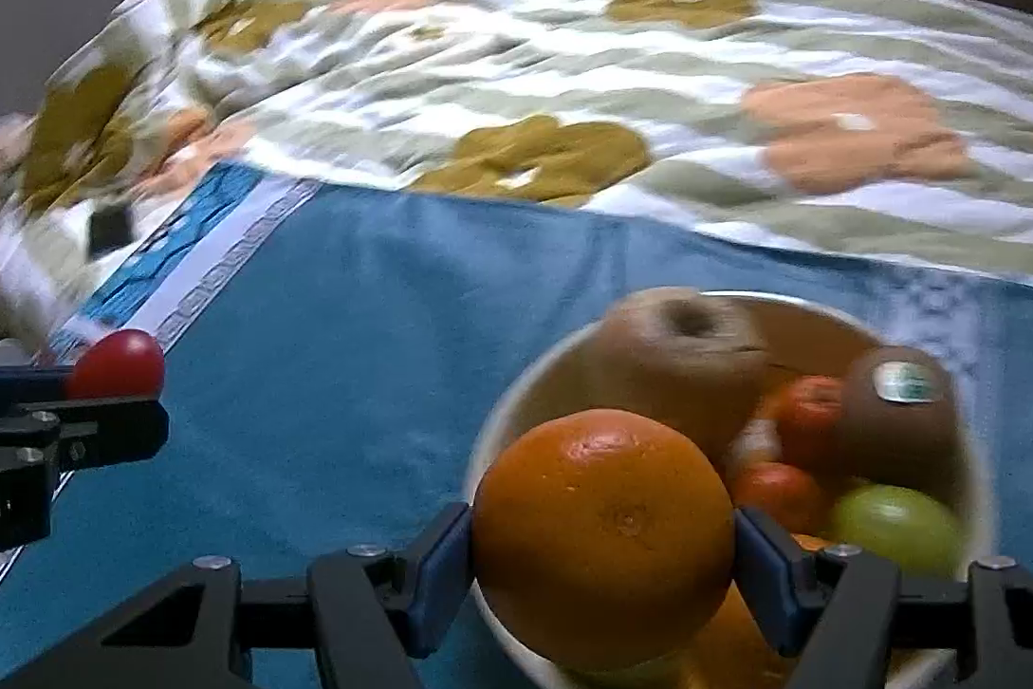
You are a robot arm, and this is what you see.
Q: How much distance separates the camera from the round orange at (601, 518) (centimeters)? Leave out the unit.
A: 11.2
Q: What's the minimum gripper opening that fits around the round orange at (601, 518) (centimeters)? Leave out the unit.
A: 4.7
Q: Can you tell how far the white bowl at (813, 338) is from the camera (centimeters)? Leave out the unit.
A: 31.9
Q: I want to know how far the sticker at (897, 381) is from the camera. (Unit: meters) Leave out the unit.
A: 0.249
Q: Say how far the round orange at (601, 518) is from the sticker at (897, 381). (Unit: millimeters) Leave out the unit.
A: 177
